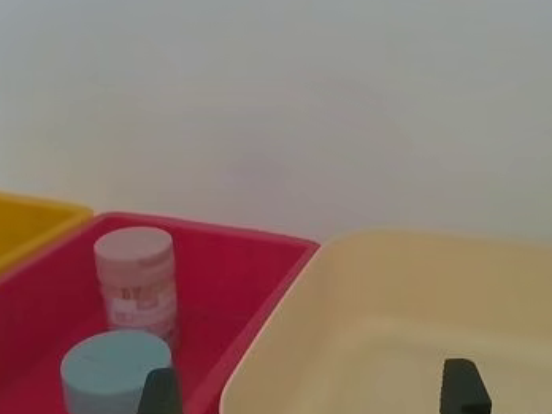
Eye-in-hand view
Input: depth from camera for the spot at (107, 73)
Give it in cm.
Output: About 55.6 cm from the camera.
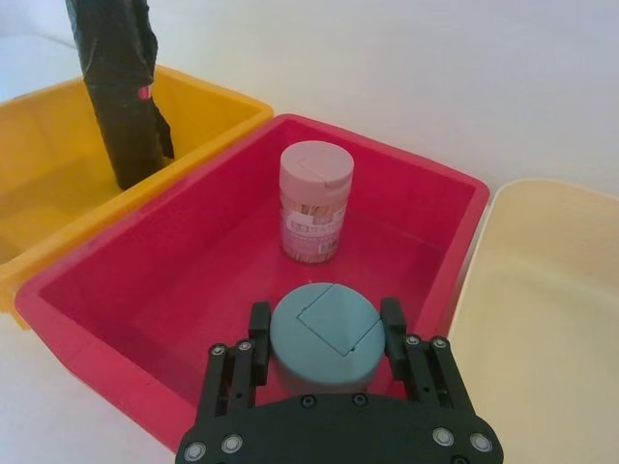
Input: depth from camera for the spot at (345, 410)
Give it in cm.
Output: About 11.0 cm from the camera.
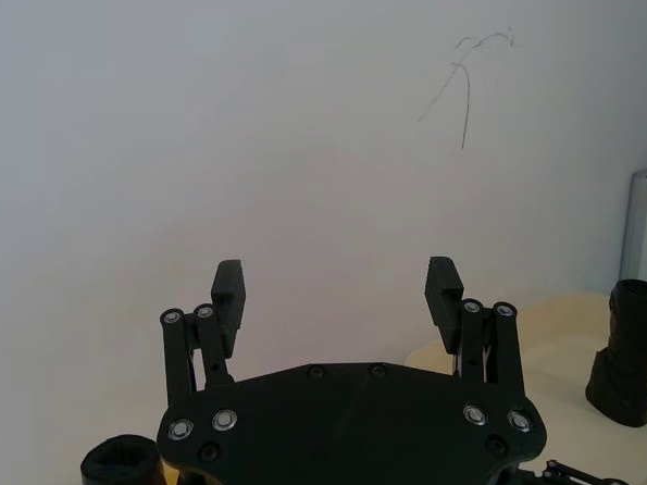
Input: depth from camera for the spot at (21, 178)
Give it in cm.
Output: About 35.4 cm from the camera.
